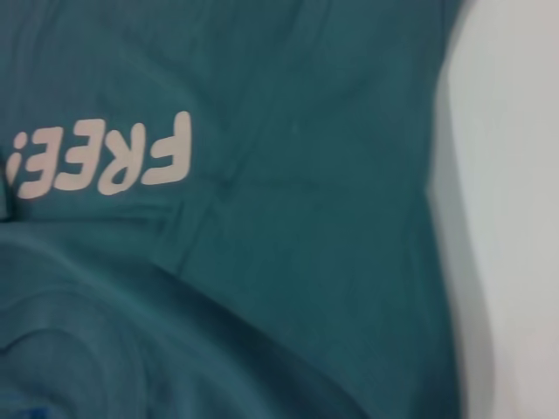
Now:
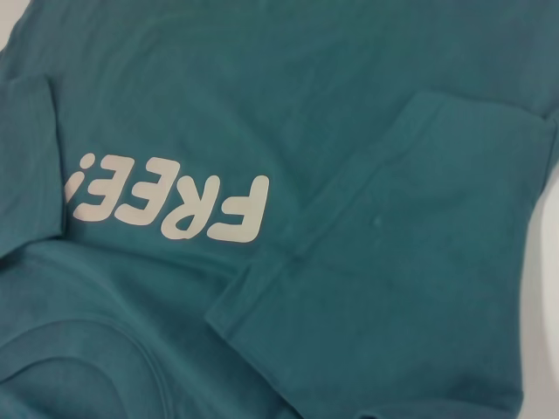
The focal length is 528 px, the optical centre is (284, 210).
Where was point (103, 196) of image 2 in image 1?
[41, 171]
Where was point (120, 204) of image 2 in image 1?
[57, 174]
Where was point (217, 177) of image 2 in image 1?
[141, 124]
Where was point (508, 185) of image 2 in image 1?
[411, 57]
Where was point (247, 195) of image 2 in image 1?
[172, 134]
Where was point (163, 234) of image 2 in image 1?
[101, 192]
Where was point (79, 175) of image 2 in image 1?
[16, 156]
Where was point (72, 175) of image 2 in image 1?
[9, 157]
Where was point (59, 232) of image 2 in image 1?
[6, 215]
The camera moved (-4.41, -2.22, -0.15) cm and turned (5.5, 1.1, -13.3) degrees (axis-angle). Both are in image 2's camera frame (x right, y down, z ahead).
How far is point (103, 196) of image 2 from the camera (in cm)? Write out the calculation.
Match in image 1: (41, 171)
Lens distortion: small
Without the rotation = (41, 171) rotated by (-5.5, -1.1, 13.3) degrees = (40, 165)
Parallax in x = 40 - 103 = -63 px
Pixels from centre = 40 - 284 = -244 px
Depth = (focal length * move right - pixels from centre * move ahead) / parallax = (528 * (-4.41) - (-244) * (-0.15)) / (-63) = (-2328.48 - 36.6) / (-63) = -2365.08 / (-63) = 37.5 cm
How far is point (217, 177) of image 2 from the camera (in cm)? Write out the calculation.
Match in image 1: (141, 124)
Lens distortion: small
Without the rotation = (141, 124) rotated by (-5.5, -1.1, 13.3) degrees = (150, 143)
Parallax in x = 150 - 217 = -67 px
Pixels from centre = 150 - 284 = -134 px
Depth = (focal length * move right - pixels from centre * move ahead) / parallax = (528 * (-4.41) - (-134) * (-0.15)) / (-67) = (-2328.48 - 20.1) / (-67) = -2348.58 / (-67) = 35.1 cm
